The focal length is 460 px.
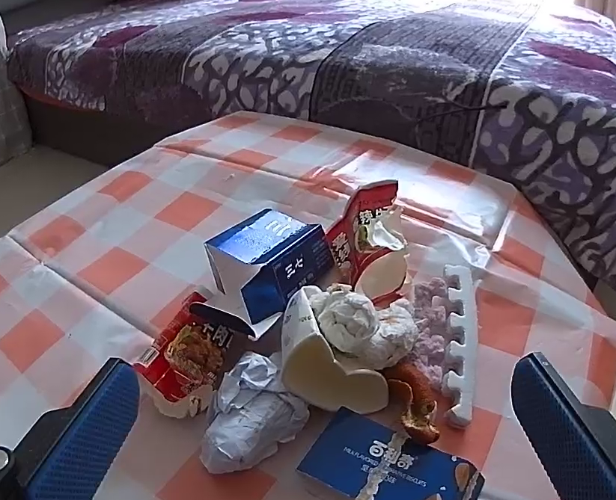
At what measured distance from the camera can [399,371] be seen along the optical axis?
291mm

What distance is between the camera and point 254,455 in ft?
0.822

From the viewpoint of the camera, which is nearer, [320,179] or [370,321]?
[370,321]

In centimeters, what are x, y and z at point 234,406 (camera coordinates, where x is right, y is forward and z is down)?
(-4.4, 25.9, 9.3)

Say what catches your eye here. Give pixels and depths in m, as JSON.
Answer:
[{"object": "checked table", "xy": [50, 279], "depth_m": 0.412}]

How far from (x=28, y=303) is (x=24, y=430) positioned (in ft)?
0.482

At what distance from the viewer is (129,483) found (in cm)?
25.6

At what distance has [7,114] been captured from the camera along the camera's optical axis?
1.207 meters

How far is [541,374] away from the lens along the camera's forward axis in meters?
0.091

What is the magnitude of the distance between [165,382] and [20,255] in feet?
0.940

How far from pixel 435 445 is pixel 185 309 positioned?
0.197 metres

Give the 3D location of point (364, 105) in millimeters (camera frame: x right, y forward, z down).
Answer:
(81, 649, -212)

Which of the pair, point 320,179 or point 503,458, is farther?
point 320,179

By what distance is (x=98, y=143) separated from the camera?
3.665 feet

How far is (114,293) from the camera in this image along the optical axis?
1.303 feet

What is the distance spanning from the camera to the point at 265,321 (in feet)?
1.041

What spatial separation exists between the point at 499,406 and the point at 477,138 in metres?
0.399
